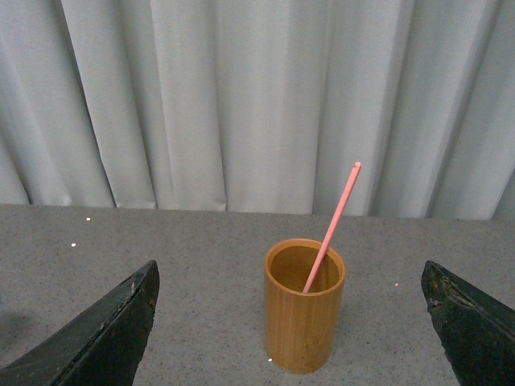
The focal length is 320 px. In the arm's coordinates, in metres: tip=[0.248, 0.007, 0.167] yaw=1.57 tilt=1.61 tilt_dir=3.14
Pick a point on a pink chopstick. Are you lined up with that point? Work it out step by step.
Pink chopstick: at (355, 172)
Going straight down, the gripper lands: below the image
Error right in the image ≈ 0.088 m
Error up in the image ≈ 0.217 m
Image right, in the arm's axes = (cos(yaw), sin(yaw)) = (cos(1.57), sin(1.57)) = (0.001, 1.000)
Image up, in the arm's axes = (-sin(yaw), cos(yaw)) = (-1.000, 0.001)
Move = error right × image right + error up × image up = 0.088 × (0.001, 1.000) + 0.217 × (-1.000, 0.001) = (-0.217, 0.088) m
Goal = tip + move = (0.248, 0.007) + (-0.217, 0.088) = (0.031, 0.095) m
Length of the move = √((-0.217)² + 0.088²) = 0.234 m
Lined up (within 0.02 m)? 0.234 ≥ 0.02, so no
